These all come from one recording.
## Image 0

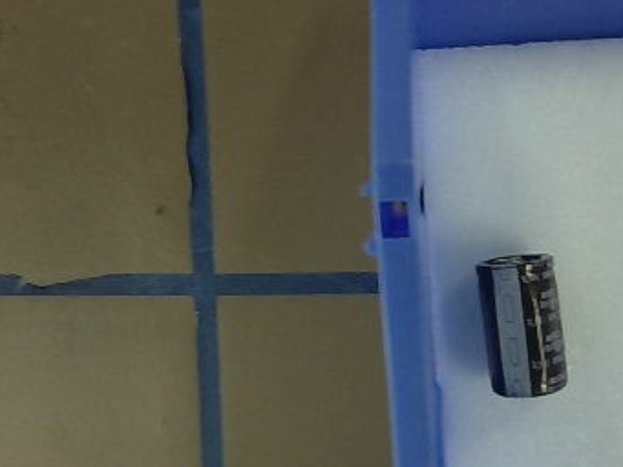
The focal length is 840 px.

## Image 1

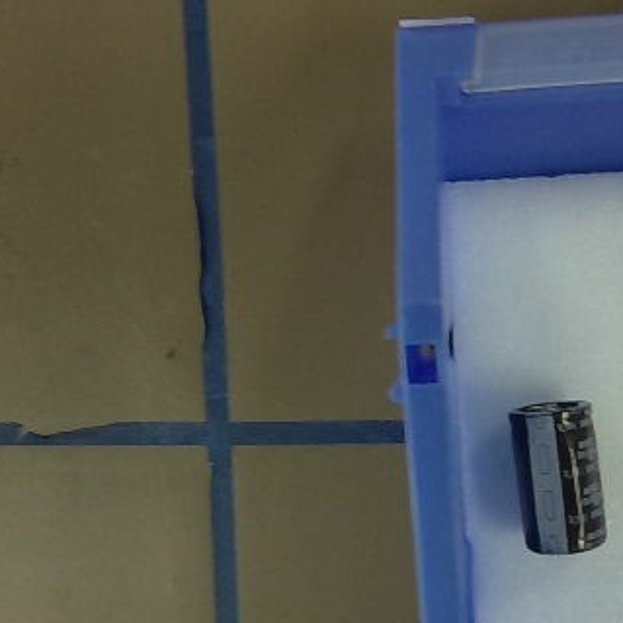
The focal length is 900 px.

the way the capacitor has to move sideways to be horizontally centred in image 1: left.
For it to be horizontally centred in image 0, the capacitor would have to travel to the left.
